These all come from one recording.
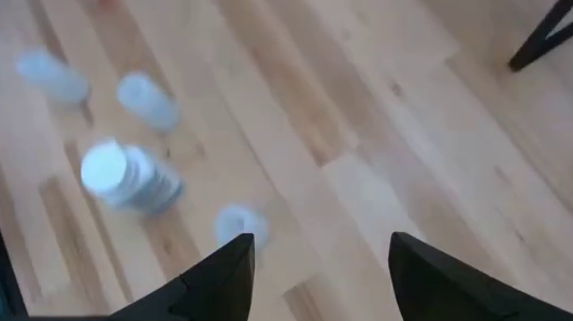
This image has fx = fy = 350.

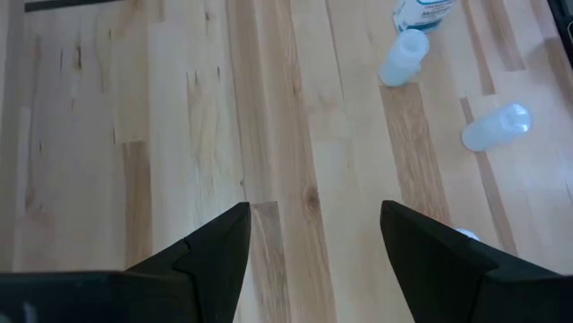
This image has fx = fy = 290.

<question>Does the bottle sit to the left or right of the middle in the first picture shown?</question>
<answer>left</answer>
